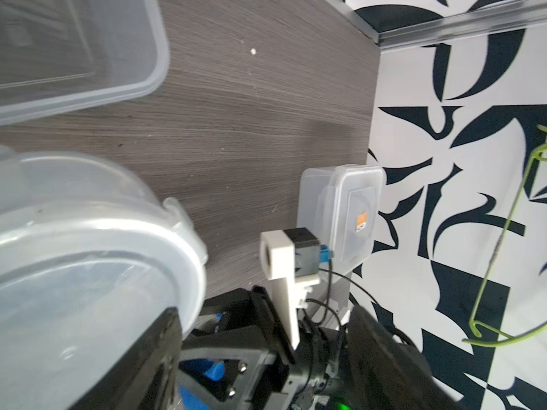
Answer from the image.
**Test item: indicate whether the rectangular lunch box at (338, 214) is located left or right of the gripper. Use a full sentence.**
Relative to the end effector, the rectangular lunch box at (338, 214) falls on the right.

**What advance is still needed to bring the fingertips level with the rectangular lunch box at (338, 214)? Use a full sentence.**
Looking down the gripper's axis, the fingertips are behind the rectangular lunch box at (338, 214) by 247 mm.

